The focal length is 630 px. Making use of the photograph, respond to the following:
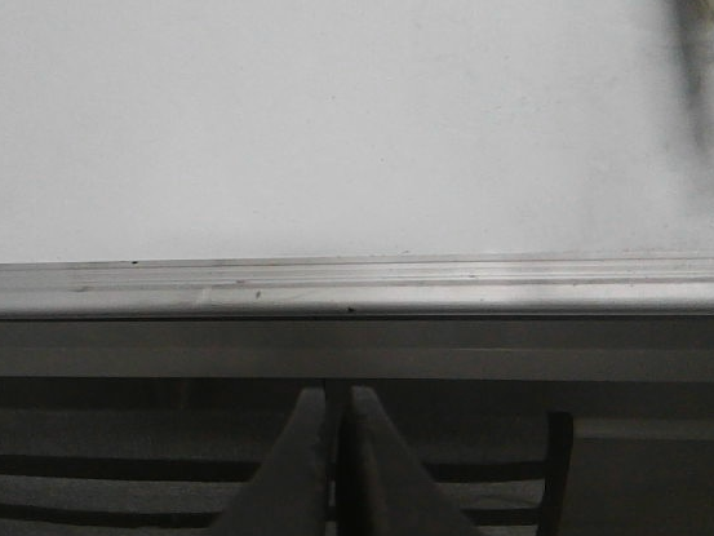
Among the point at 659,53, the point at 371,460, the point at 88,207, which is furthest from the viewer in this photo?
the point at 88,207

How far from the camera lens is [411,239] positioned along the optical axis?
8.65 inches

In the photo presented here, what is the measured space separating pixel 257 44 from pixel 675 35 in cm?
14.1

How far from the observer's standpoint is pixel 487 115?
0.217 metres

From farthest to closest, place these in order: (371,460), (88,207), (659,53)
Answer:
(88,207) → (659,53) → (371,460)

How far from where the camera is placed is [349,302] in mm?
221

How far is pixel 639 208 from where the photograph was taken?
21.1cm

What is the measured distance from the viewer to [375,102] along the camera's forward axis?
0.730 ft

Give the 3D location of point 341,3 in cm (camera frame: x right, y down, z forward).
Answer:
(-0.6, -9.5, 22.6)

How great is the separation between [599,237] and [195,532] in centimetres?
26.9

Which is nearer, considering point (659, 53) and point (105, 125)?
point (659, 53)

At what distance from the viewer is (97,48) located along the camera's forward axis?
0.237 meters

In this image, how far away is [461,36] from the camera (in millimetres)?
220

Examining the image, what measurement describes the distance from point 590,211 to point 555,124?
31mm

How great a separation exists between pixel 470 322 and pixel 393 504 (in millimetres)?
141

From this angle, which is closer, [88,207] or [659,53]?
[659,53]

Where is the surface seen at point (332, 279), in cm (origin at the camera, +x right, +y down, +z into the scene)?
(-0.9, 0.4, 22.3)

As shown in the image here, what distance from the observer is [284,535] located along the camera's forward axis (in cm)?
6.9

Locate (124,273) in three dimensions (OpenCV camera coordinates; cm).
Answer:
(-8.5, 0.2, 23.2)

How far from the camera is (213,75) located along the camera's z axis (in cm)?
23.1

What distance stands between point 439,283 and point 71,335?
133 mm

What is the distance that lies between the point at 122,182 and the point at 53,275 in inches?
1.69

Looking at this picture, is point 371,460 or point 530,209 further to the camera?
point 530,209
